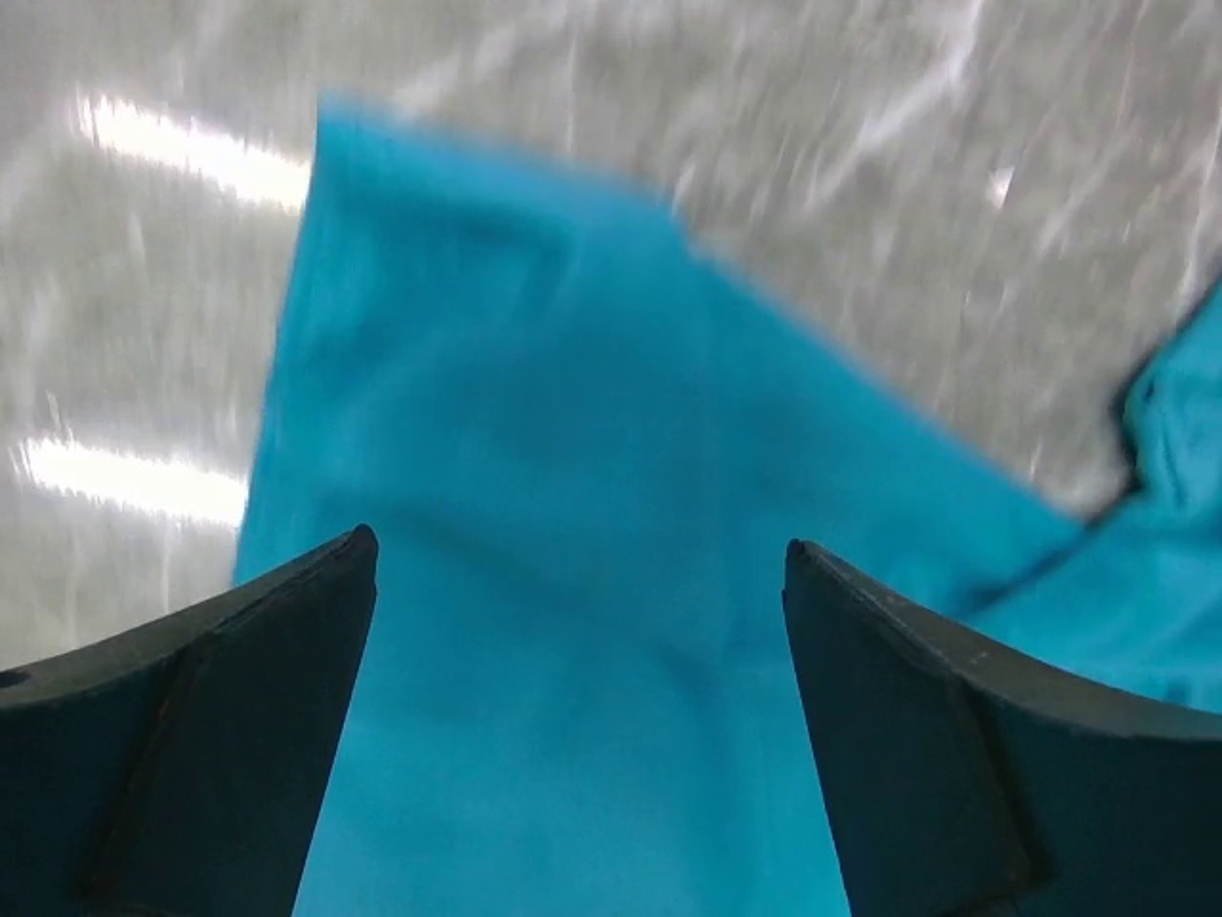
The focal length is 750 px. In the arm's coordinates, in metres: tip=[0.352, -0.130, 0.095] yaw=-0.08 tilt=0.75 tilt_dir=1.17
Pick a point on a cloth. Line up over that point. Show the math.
Cloth: at (583, 438)
Going straight down, the gripper lands at: (517, 476)
Offset right in the picture ≈ 0.020 m
Offset up in the picture ≈ 0.012 m
Picture right, in the arm's axes = (cos(yaw), sin(yaw)) = (cos(-0.08), sin(-0.08)) = (0.997, -0.080)
Picture up, in the arm's axes = (-sin(yaw), cos(yaw)) = (0.080, 0.997)
Move = offset right × picture right + offset up × picture up = 0.020 × (0.997, -0.080) + 0.012 × (0.080, 0.997) = (0.021, 0.010) m
New position = tip + move = (0.352, -0.130) + (0.021, 0.010) = (0.373, -0.120) m
Length of the move = √(0.021² + 0.010²) = 0.023 m
Lined up before moving (within 0.02 m)? 0.023 ≥ 0.02, so no
